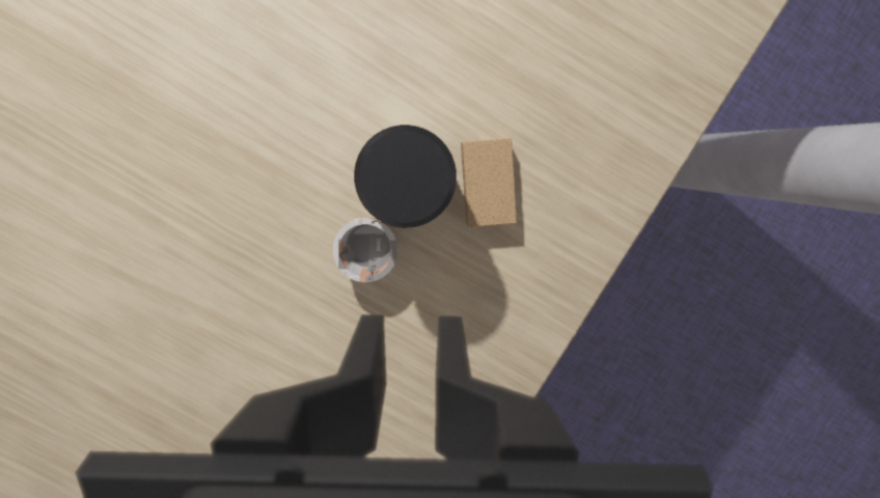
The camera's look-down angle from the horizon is 81 deg.
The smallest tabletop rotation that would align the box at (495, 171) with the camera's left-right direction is 86 deg.
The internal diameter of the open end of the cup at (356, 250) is 4.1 centimetres.
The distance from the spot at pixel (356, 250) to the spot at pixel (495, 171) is 13.1 centimetres.
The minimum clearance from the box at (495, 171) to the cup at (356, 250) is 5.8 centimetres.
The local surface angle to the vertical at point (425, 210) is 89 deg.
